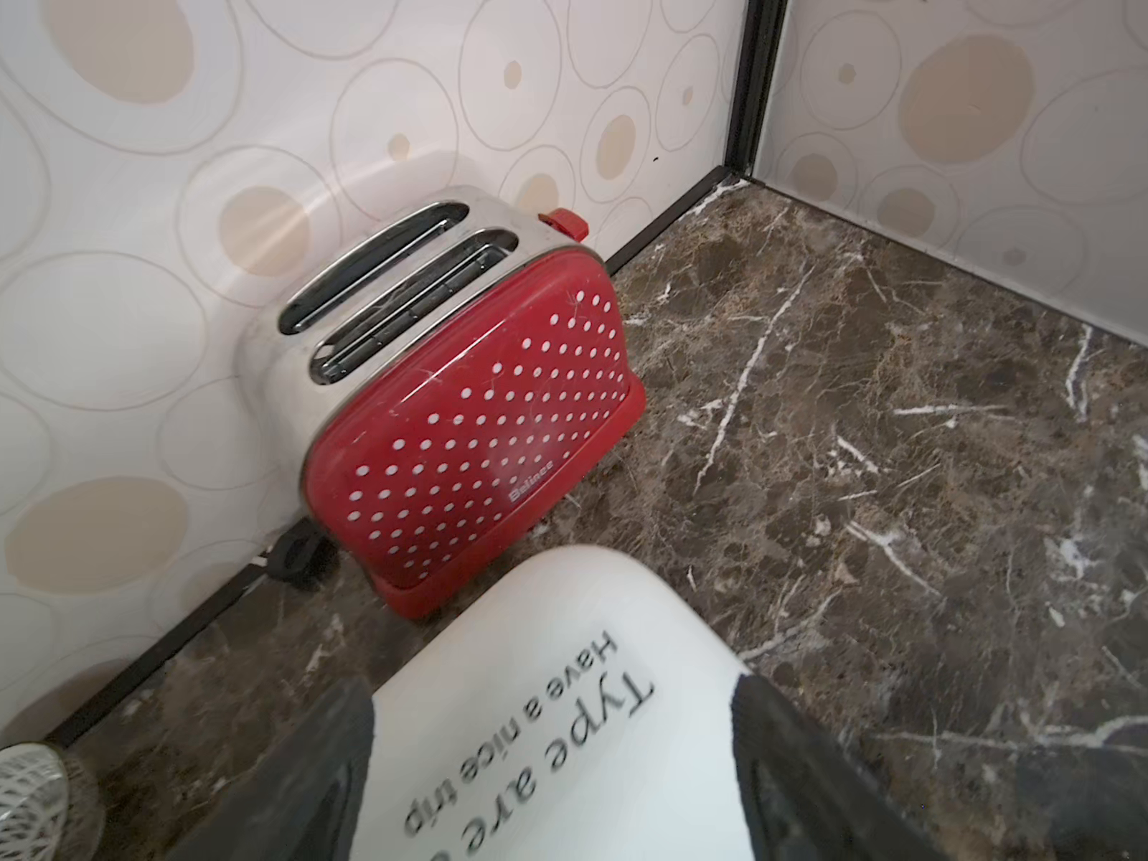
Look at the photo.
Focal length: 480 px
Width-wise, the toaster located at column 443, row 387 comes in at 0.227 m.
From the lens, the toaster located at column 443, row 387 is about 0.277 m away.
